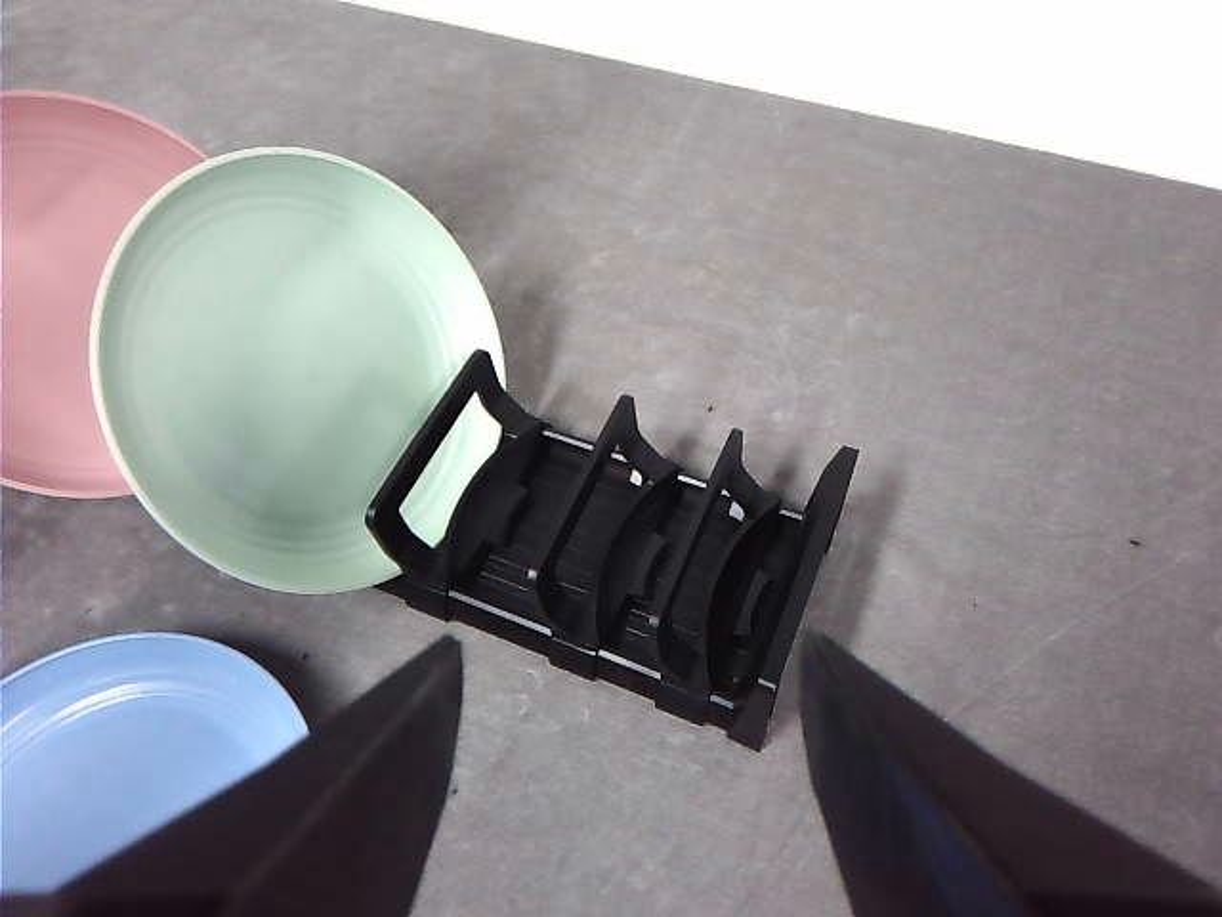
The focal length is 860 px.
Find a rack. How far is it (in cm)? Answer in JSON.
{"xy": [608, 581], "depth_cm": 41.0}
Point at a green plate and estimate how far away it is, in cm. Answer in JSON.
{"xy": [291, 314], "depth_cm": 40.9}
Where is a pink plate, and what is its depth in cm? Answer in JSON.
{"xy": [83, 161], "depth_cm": 44.6}
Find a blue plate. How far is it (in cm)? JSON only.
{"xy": [128, 726], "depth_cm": 39.8}
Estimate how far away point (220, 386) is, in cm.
38.1
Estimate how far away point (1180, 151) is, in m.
0.56
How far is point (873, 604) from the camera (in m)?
0.42
